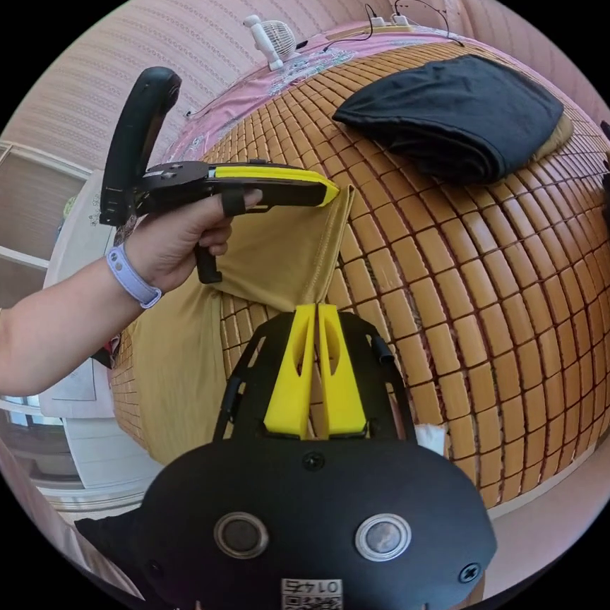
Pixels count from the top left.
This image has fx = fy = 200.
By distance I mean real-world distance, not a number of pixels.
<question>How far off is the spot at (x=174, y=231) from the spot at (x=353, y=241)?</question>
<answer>153 mm.</answer>
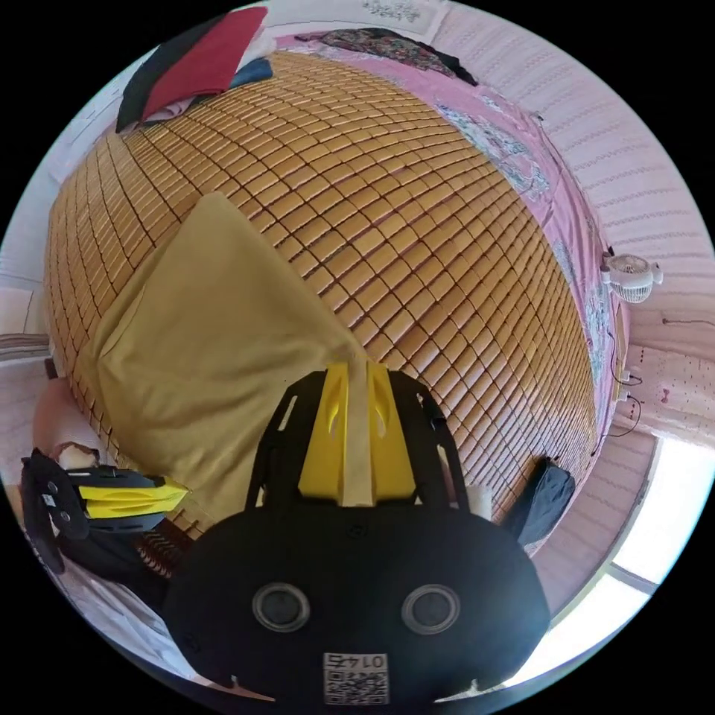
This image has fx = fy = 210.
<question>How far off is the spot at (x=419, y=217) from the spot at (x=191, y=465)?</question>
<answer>395 mm.</answer>
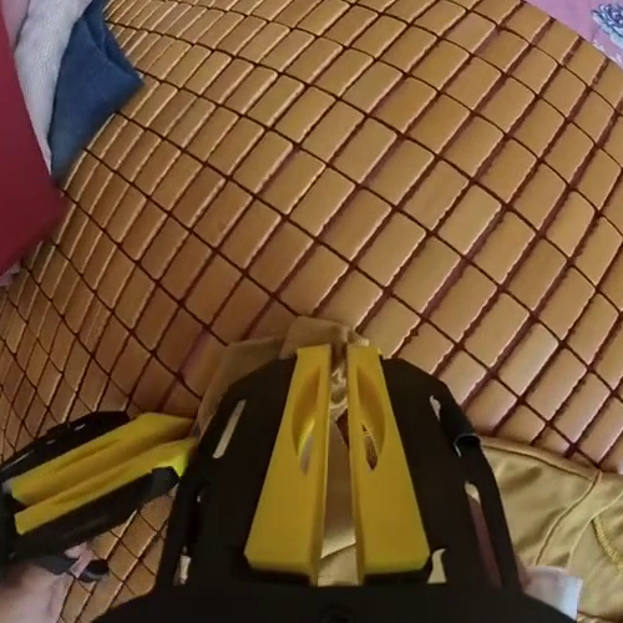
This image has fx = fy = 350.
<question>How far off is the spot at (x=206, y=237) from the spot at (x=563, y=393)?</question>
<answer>224 mm.</answer>
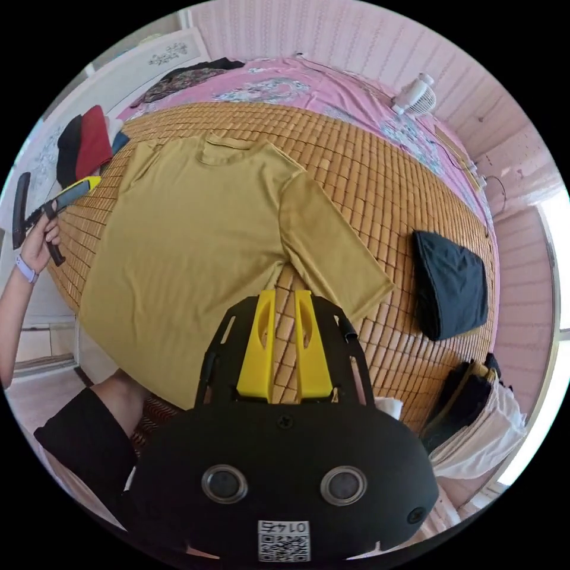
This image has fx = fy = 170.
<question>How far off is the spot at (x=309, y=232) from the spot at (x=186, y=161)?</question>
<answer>343 mm.</answer>
